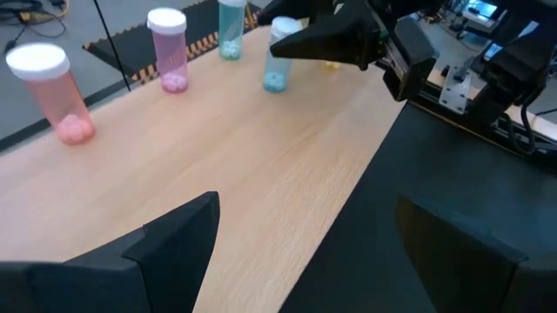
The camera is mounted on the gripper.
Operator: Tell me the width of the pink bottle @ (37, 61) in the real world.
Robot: 24 mm
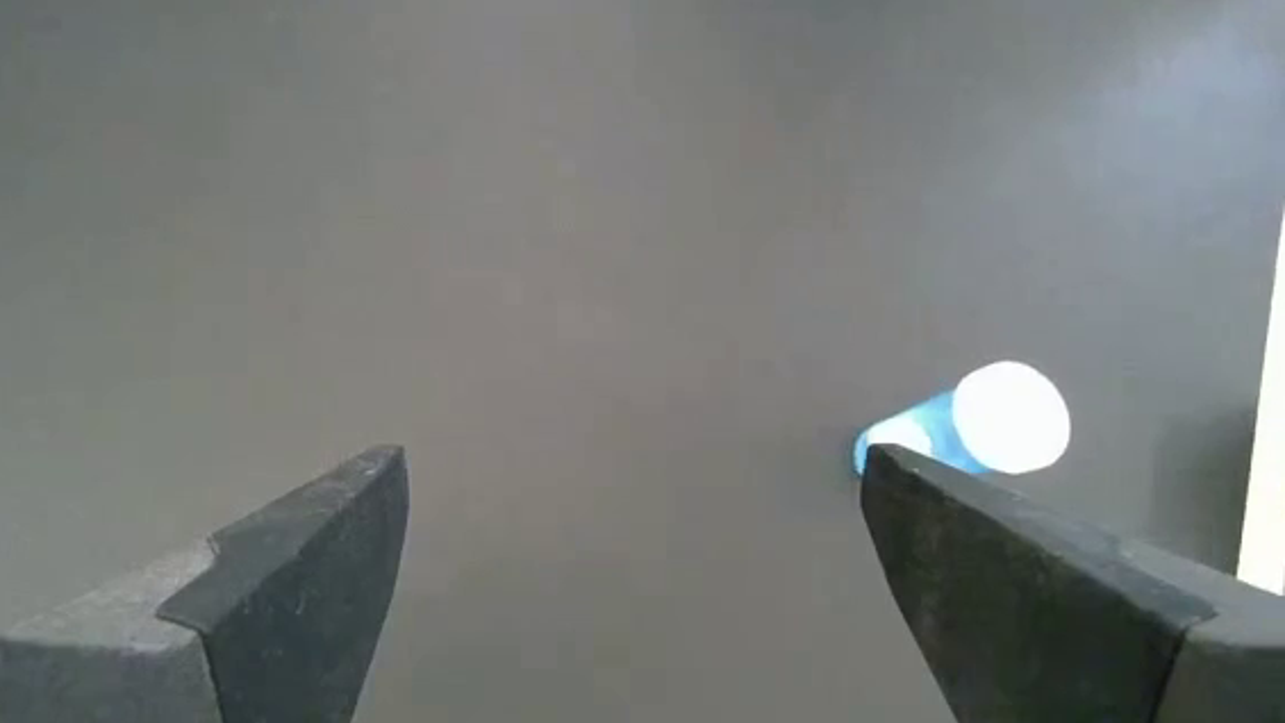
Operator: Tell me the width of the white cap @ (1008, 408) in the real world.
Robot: 28 mm
